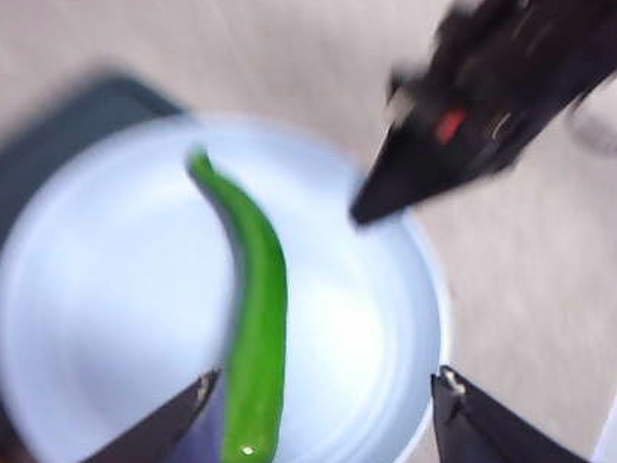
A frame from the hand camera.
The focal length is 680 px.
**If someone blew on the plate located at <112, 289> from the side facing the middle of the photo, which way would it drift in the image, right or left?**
left

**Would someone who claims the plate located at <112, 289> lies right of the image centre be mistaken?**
yes

